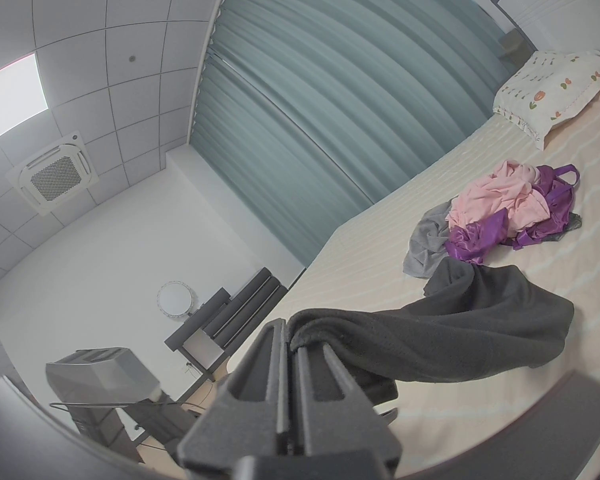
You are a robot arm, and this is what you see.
### depth check: point (367, 98) vs point (386, 66), which is farther
point (367, 98)

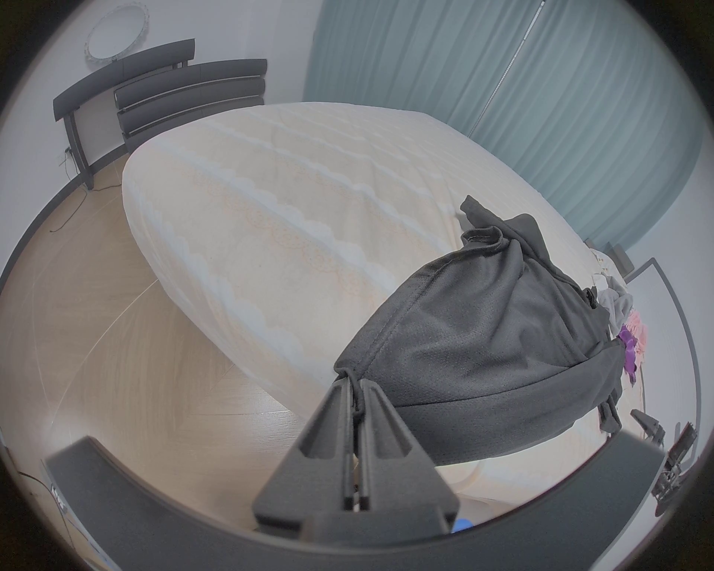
### depth check: point (509, 239) vs point (185, 232), which is farther
point (509, 239)

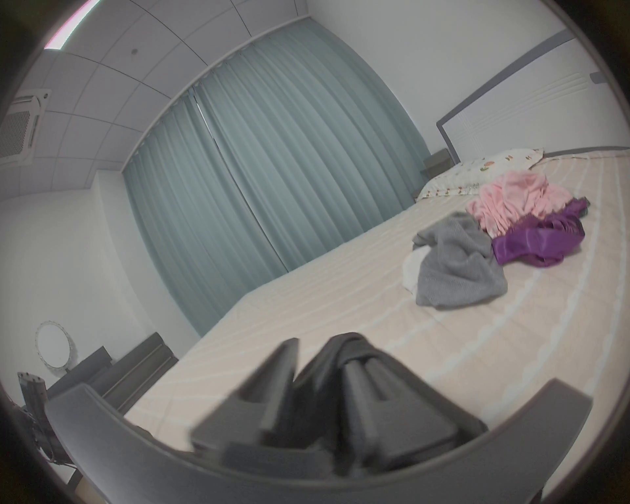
### depth check: point (366, 255) vs point (239, 379), which is farther
point (366, 255)

